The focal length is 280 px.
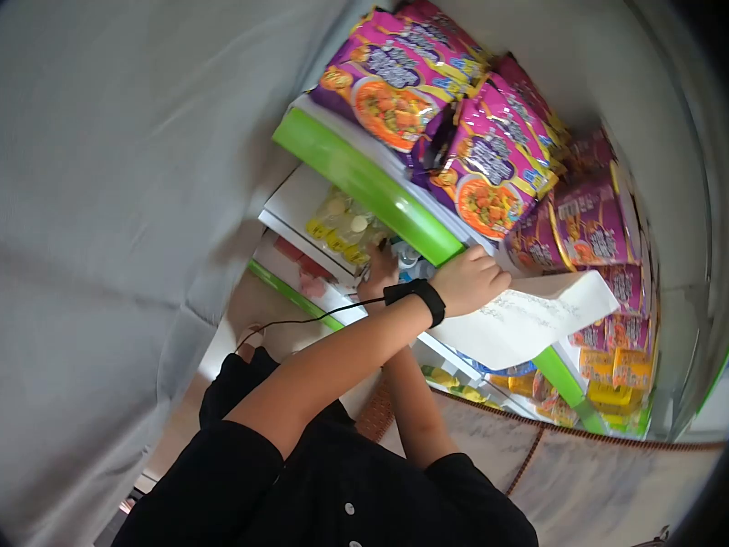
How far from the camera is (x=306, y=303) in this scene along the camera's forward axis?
4.010 ft

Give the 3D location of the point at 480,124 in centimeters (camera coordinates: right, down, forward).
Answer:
(13.9, -17.0, 27.1)

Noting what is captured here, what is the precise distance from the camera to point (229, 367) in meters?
0.70

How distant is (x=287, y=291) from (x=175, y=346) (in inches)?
28.22

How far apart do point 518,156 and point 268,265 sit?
1.07m

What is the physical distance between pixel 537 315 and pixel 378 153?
34.7 centimetres

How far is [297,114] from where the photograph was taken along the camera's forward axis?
29.1 cm

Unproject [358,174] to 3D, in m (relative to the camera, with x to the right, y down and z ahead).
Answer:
(-0.006, -0.121, 0.329)

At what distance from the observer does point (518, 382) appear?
77.1 centimetres

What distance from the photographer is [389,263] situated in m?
0.55

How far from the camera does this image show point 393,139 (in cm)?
29.6

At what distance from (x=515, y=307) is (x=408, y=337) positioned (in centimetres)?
19.0

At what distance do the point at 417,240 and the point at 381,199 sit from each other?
0.237ft

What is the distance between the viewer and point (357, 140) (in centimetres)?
30.7

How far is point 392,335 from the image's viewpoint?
0.33 metres

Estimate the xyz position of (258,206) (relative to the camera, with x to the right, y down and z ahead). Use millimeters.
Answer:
(-266, -169, 655)

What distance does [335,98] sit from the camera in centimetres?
27.0
